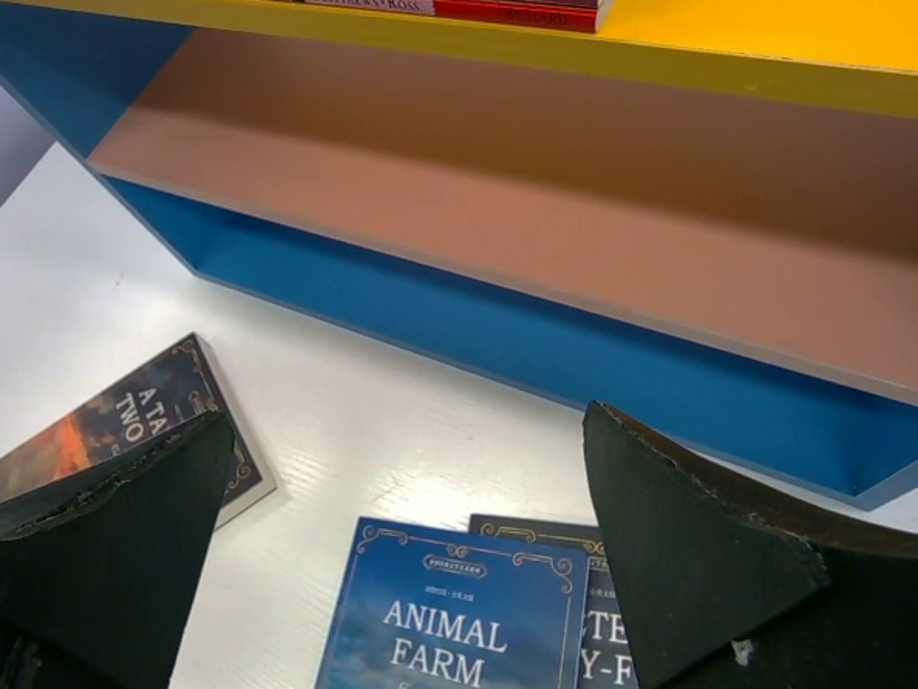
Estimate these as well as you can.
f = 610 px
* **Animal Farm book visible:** yes
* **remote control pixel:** not in the image
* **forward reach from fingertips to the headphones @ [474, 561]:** headphones not found
